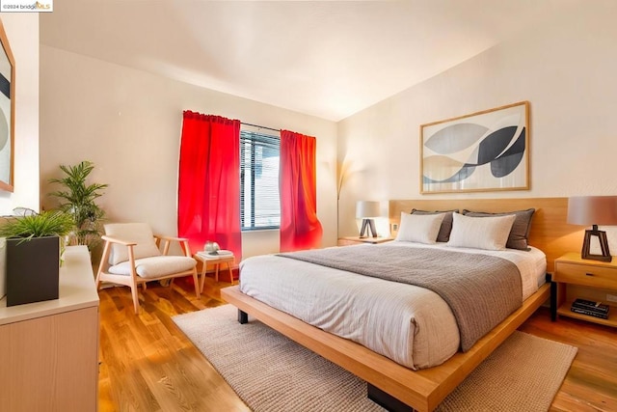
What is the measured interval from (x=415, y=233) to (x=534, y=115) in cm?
172

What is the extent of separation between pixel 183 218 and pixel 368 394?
2.91 meters

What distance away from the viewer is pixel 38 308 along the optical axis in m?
0.86

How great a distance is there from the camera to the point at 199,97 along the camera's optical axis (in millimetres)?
3746

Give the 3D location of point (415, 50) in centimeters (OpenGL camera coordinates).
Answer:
(121, 174, -317)

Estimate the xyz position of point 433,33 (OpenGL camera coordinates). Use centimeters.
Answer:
(128, 177, -289)

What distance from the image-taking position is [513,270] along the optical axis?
2107 mm

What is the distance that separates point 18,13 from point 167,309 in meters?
2.40

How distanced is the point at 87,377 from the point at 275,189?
3688 millimetres

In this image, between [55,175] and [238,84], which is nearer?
[55,175]

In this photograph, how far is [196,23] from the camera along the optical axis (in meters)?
2.60

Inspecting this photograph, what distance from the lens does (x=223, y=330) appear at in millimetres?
2246

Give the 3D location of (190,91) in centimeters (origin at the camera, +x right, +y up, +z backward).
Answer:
(-154, 149, -368)

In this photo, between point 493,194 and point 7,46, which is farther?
point 493,194

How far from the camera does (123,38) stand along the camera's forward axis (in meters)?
2.76

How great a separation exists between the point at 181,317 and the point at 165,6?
8.80ft

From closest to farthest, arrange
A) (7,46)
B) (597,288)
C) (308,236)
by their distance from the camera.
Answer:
(7,46) → (597,288) → (308,236)

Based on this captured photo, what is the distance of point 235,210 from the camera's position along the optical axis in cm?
393

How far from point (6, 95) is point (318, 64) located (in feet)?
9.08

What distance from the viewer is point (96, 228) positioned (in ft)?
10.0

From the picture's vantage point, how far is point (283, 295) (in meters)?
1.97

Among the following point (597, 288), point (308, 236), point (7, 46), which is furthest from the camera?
point (308, 236)
